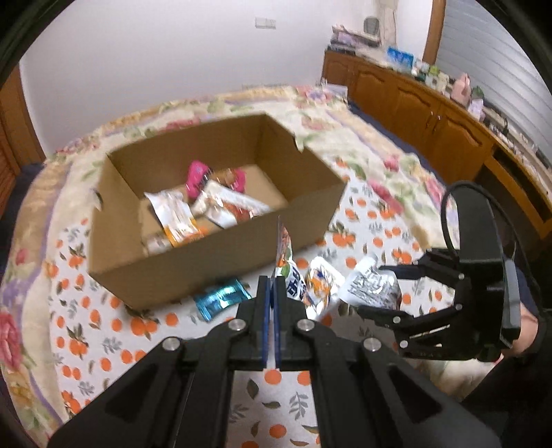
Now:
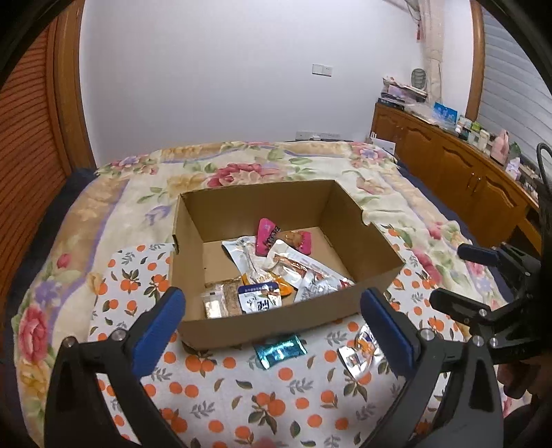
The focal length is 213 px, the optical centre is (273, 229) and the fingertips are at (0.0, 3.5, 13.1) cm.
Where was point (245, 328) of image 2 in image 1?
[172, 275]
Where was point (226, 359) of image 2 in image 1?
[168, 317]
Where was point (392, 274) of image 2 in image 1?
[332, 195]
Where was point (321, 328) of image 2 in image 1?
[265, 269]
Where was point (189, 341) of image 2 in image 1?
[125, 300]
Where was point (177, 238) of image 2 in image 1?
[101, 195]
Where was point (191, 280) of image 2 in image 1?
[122, 237]
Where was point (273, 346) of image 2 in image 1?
[212, 294]
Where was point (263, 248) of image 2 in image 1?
[195, 192]
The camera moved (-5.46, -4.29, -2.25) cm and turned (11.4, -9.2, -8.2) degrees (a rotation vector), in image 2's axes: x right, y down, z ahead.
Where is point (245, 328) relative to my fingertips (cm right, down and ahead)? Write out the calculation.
In image 1: (172, 275)
Lens distortion: too large to triangulate
Estimated depth ≈ 23.0 cm
Right of the camera ≈ -3.3 cm
Down from the camera ≈ 11.8 cm
From the fingertips = (right, down, depth) - fingertips = (-3.3, 11.8, 23.0) - (0.0, 3.5, 13.1) = (-3.3, 8.3, 9.9) cm
Between the fingers? no
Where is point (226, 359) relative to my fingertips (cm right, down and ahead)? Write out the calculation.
In image 1: (168, 317)
Lens distortion: too large to triangulate
Estimated depth ≈ 26.2 cm
Right of the camera ≈ -7.0 cm
Down from the camera ≈ 19.2 cm
From the fingertips = (right, down, depth) - fingertips = (-7.0, 19.2, 26.2) - (0.0, 3.5, 13.1) = (-7.0, 15.7, 13.1) cm
Between the fingers? no
